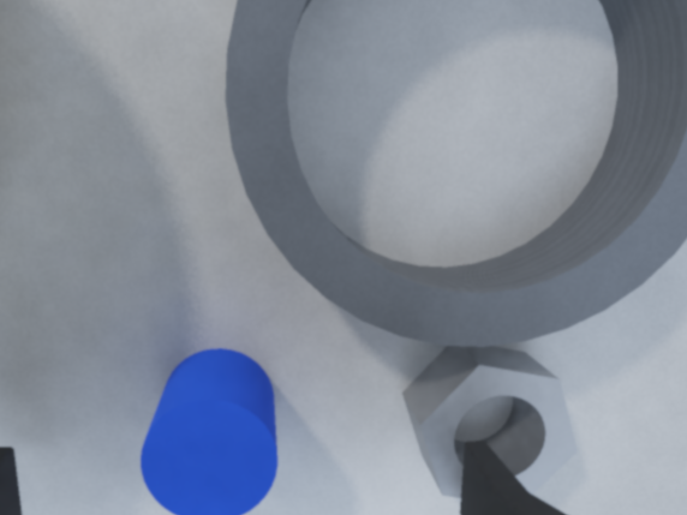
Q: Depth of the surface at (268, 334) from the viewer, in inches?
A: 5.4in
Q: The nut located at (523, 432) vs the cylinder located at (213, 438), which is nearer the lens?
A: the cylinder
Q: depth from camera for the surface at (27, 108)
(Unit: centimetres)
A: 11.8cm
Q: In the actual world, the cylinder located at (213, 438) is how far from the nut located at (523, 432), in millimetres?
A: 76mm
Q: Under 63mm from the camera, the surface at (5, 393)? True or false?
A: false
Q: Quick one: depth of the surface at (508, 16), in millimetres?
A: 130mm
